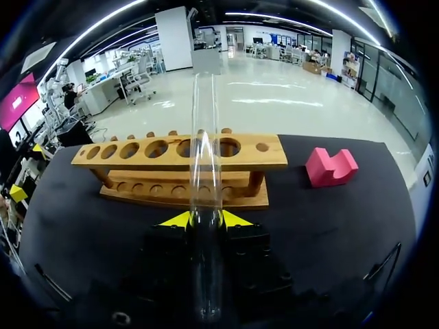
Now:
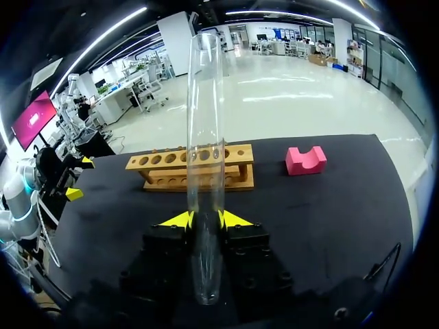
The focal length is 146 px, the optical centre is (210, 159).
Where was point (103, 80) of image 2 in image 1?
[94, 70]
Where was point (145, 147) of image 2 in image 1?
hidden
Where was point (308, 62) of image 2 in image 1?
[302, 69]
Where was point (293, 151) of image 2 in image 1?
[321, 153]
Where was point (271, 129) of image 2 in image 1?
[261, 131]
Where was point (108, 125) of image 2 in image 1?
[93, 116]
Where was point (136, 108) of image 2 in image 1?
[122, 100]
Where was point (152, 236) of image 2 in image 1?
on the gripper
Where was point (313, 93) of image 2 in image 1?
[306, 100]
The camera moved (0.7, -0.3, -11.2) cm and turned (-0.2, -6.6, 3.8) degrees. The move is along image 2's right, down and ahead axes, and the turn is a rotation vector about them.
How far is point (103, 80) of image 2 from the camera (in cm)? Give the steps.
Same point in image 1: (94, 70)
Lens distortion: too large to triangulate
Depth ≈ 425.0 cm
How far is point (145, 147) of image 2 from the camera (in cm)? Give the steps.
Same point in image 1: hidden, so can't triangulate
Depth ≈ 185.6 cm
